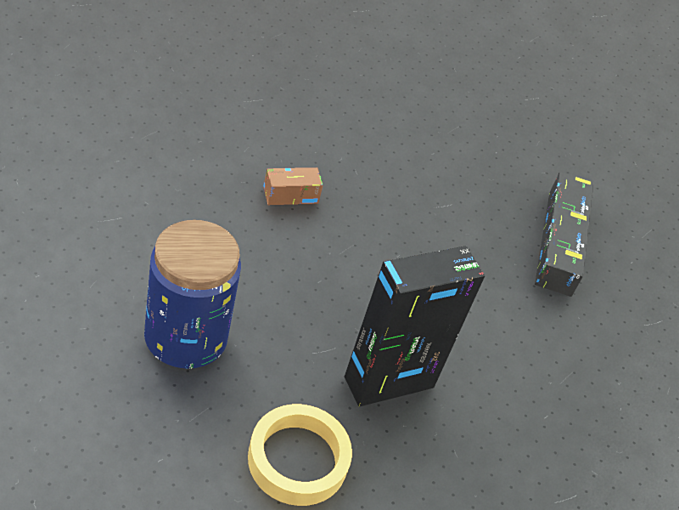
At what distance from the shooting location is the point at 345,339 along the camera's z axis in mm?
1123

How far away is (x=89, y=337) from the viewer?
1.06m

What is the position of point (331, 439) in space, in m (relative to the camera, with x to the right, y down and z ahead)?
(-0.008, 0.186, 1.020)

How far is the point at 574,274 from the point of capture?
1209 millimetres

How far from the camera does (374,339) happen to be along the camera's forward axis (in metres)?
1.00

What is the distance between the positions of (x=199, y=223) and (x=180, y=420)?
19.9cm

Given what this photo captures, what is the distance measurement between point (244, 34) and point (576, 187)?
0.53 metres

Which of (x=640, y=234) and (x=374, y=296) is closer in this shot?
(x=374, y=296)

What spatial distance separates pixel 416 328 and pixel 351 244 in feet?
0.84

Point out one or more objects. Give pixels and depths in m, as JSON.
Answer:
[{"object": "jar", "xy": [191, 293], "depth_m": 0.964}]

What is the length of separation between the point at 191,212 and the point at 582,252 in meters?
0.48

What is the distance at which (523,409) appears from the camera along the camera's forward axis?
1106 mm

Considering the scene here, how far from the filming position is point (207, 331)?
3.316ft

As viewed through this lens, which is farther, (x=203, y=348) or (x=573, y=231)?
(x=573, y=231)

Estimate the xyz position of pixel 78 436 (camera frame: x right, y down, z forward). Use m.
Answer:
(-0.253, 0.176, 0.980)

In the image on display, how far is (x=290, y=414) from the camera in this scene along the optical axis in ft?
3.33

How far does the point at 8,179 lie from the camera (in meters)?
1.19

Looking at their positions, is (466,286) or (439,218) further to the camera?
(439,218)
